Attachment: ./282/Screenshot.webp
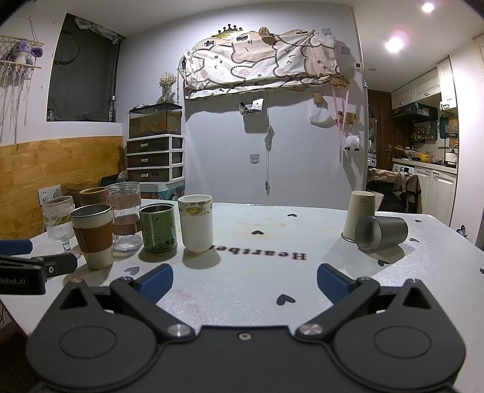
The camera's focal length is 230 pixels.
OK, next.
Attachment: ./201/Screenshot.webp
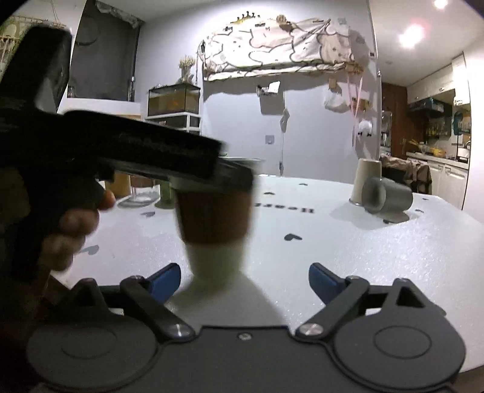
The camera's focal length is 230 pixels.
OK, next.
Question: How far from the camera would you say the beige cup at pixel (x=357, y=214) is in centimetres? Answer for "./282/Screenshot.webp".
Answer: Approximately 43.4 cm

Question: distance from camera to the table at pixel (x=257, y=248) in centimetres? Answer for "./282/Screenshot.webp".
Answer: Approximately 43.4 cm

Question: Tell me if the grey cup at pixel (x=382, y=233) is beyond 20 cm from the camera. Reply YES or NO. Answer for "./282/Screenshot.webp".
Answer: YES

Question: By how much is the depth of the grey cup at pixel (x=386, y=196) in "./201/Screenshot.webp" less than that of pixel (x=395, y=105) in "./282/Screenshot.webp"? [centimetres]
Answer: 216.3 cm

